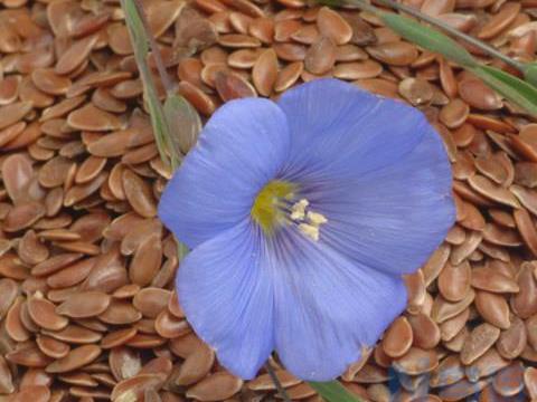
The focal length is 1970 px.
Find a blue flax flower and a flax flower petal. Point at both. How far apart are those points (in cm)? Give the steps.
Blue flax flower: at (304, 225), depth ≈ 15.4 cm
Flax flower petal: at (369, 173), depth ≈ 15.2 cm
Gap across the image ≈ 0.6 cm
Depth gap = 15.4 - 15.2 = 0.2 cm
Straight-line distance = √(gap across the image² + depth gap²) = √(0.6² + 0.2²) = 0.6 cm
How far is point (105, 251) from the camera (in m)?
0.164
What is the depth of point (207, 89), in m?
0.167
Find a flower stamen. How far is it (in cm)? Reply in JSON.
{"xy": [307, 219], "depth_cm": 15.6}
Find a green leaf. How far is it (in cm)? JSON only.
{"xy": [429, 38], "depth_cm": 16.2}
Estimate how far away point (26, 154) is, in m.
0.171
